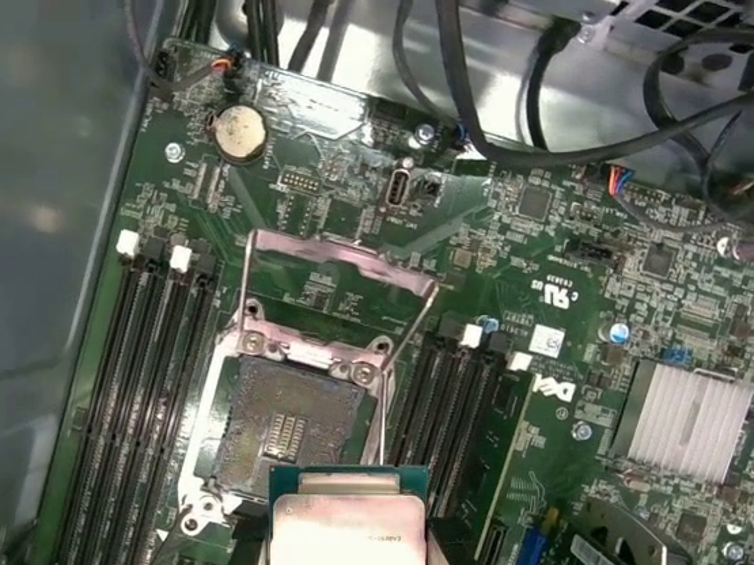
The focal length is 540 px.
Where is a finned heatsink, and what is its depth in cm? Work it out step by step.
Location: (682, 417)
Endpoints: (627, 403), (737, 438)
Size in the image = √((737 − 627)² + (438 − 403)²) = 115 px
True size ≈ 4.7 cm
Distance from the camera = focal length × true size ÷ size in the image = 540 × 4.7 ÷ 115 = 22.1 cm
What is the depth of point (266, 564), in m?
0.136
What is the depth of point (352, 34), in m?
0.231
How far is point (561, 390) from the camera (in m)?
0.230
